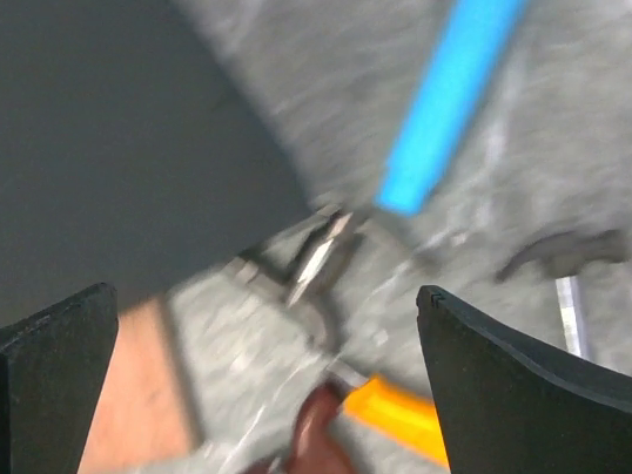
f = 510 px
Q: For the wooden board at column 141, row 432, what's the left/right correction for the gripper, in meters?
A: Left by 0.083 m.
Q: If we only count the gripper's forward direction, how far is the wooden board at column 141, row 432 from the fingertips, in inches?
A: 1.0 in.
